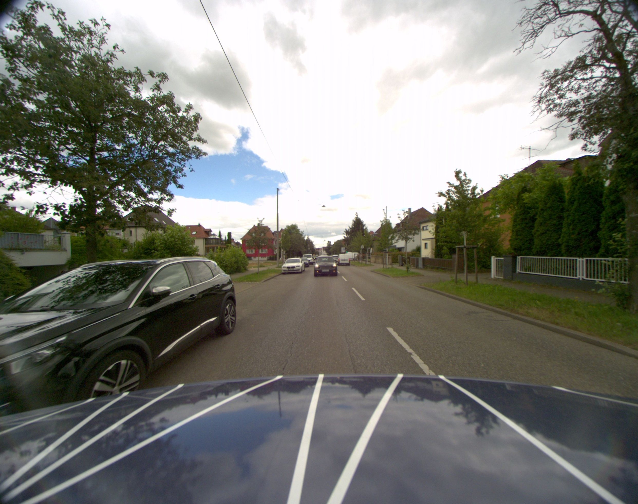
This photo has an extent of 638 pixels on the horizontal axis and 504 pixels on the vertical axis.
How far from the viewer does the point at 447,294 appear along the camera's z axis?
932 cm

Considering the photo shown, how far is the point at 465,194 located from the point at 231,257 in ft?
61.2

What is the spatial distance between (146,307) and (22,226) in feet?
60.5

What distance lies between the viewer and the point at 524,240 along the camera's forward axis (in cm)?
1046

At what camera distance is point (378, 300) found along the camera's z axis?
8451 mm

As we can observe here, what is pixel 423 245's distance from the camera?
4001 cm

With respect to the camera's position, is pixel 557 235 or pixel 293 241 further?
pixel 293 241

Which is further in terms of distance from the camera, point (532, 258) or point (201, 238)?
point (201, 238)

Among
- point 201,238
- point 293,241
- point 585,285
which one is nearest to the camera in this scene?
point 585,285

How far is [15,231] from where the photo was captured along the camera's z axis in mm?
13401

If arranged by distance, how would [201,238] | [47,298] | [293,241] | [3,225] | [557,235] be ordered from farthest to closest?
1. [201,238]
2. [293,241]
3. [3,225]
4. [557,235]
5. [47,298]

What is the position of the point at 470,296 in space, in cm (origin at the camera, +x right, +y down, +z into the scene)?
(552, 161, 841)

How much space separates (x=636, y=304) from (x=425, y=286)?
269 inches

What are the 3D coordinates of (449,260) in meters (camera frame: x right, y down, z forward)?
(9.45, 0.65, 16.86)

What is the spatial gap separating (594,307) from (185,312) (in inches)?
392

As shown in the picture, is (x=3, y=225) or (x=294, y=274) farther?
(x=294, y=274)

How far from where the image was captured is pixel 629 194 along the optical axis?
4612 millimetres

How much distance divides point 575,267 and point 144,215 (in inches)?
558

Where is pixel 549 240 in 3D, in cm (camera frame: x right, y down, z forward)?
(917, -43, 924)

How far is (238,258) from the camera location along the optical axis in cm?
2228

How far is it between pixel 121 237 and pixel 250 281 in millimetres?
10589

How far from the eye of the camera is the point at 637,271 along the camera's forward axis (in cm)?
450

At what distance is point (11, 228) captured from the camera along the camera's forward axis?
1327cm
